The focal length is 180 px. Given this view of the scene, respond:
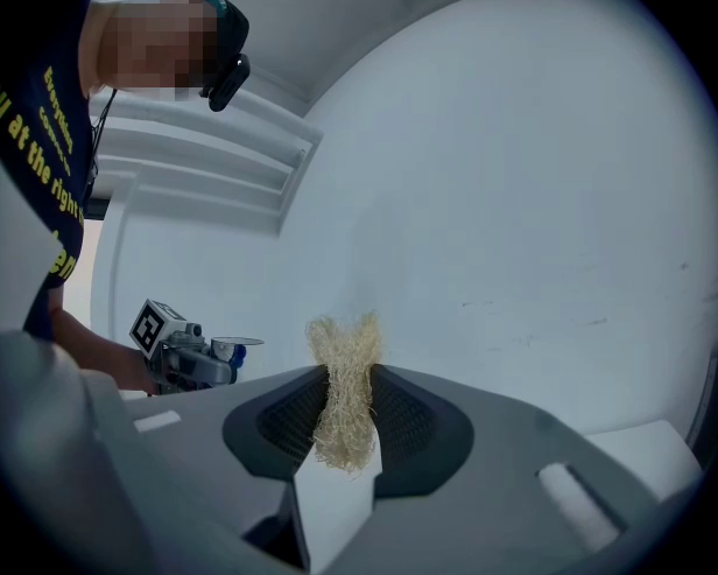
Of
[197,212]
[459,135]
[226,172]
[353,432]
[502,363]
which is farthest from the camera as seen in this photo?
[226,172]

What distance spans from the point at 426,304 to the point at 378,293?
155 mm

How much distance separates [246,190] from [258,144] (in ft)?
1.111

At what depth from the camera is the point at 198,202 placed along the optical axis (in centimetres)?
73.6

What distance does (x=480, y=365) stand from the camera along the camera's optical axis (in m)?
0.342

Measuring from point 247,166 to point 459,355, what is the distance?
4.806 feet

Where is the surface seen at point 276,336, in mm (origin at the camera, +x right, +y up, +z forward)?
(-519, -315, 1032)

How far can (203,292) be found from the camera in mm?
754

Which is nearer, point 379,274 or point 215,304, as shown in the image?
point 379,274

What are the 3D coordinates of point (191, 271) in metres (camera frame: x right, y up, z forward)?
(-0.892, 0.079, 0.713)

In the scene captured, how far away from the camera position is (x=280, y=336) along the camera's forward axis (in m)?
1.042

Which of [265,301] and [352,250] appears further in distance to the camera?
[265,301]

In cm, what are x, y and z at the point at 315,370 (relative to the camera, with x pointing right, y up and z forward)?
(-2.7, -5.2, 10.2)

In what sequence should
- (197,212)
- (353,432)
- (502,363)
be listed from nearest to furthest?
(353,432) → (502,363) → (197,212)

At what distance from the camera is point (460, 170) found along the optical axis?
1.173ft

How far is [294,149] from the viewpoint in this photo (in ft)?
2.872

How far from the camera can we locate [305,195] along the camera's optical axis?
0.859 m

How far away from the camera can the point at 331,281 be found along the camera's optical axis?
2.269 feet

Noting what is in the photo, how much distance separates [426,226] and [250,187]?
119.9 cm

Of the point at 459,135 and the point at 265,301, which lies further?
the point at 265,301

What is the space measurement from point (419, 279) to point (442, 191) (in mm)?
238

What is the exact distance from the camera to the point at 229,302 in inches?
33.62

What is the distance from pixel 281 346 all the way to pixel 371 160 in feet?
3.644
